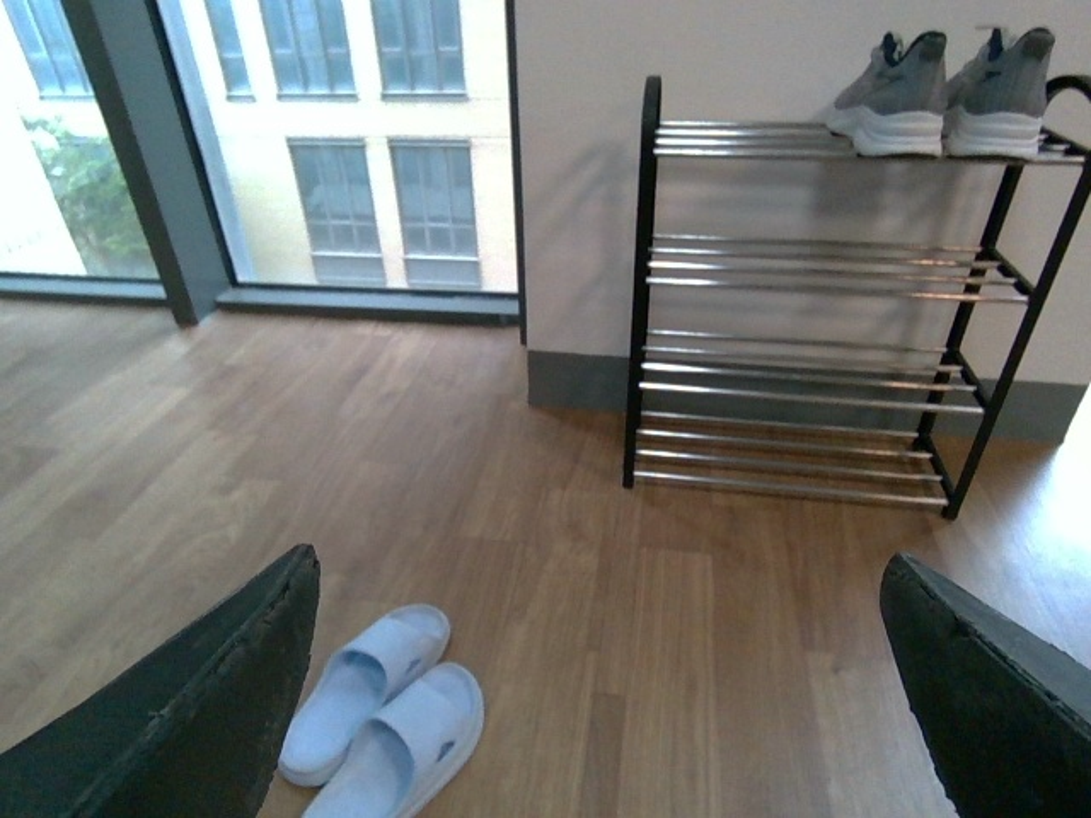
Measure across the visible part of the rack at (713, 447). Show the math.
True size ≈ 47.7 cm
Edges: (634, 281), (1038, 321)
Size in the image = √((1038 − 634)² + (321 − 281)²) = 406 px
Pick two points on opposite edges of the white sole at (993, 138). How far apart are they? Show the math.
True size ≈ 4.0 cm
Edges: (993, 155), (994, 112)
Size in the image = √((994 − 993)² + (155 − 112)²) = 43 px
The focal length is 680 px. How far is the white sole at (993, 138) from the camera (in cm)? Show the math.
Depth = focal length × true size / size in the image = 680 × 4.0 / 43 = 63.3 cm
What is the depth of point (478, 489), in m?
1.036
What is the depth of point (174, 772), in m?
0.066
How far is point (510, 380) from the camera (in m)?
1.304
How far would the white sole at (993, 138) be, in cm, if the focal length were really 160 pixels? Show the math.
Depth = focal length × true size / size in the image = 160 × 4.0 / 43 = 14.9 cm
